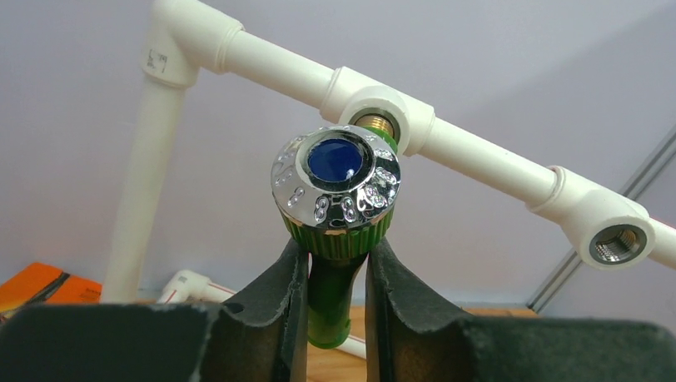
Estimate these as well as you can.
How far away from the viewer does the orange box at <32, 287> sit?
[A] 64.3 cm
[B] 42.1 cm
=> [B] 42.1 cm
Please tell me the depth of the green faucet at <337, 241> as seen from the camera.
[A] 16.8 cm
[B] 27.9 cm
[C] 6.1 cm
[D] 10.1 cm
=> [D] 10.1 cm
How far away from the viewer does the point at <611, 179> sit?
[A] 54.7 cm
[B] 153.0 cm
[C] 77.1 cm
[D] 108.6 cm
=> [C] 77.1 cm
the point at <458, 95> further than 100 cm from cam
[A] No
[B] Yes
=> [A] No
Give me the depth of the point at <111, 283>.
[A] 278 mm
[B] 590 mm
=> [A] 278 mm
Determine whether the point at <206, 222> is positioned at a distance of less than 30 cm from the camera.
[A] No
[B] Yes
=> [A] No
